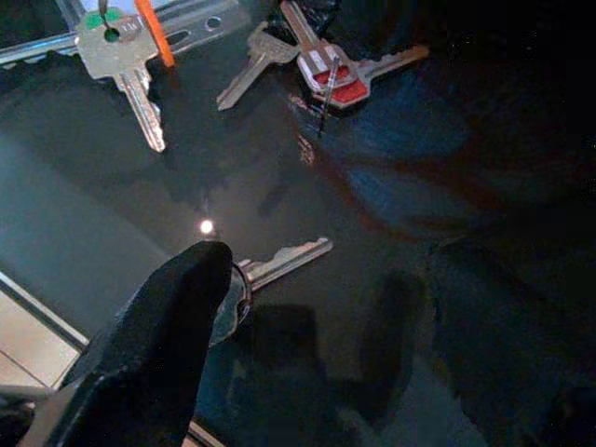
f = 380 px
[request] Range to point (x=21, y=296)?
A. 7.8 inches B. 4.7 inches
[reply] B
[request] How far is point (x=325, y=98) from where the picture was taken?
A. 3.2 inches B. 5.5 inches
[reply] B
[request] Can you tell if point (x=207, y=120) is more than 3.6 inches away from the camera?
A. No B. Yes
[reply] B
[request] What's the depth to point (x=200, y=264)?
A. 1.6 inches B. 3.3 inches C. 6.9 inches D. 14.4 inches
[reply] B
